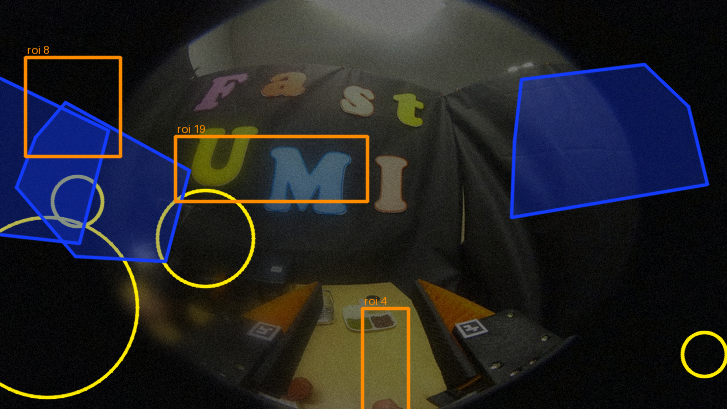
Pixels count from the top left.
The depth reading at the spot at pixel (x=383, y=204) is 78.2 cm.
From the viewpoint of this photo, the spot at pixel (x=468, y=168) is 82.4 cm away.
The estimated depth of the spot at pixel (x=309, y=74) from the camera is 69.3 cm.
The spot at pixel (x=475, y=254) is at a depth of 74.9 cm.
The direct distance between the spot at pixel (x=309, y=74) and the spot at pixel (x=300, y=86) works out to 13.1 cm.
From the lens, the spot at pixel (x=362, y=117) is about 77.6 cm away.
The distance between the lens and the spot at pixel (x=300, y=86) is 67.5 cm.
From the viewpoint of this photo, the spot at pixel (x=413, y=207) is 82.5 cm away.
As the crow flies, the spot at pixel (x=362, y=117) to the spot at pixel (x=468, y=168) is 61.3 cm.
